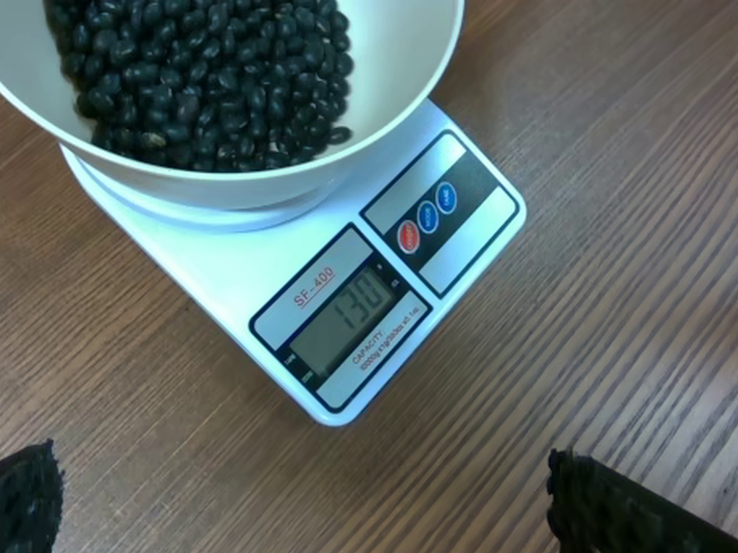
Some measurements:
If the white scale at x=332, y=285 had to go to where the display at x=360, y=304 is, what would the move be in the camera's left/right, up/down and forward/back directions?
Right: 1.2 cm / down: 0.9 cm / forward: 0.2 cm

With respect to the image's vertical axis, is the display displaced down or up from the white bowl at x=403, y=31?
Down

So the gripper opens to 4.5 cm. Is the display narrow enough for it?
Yes

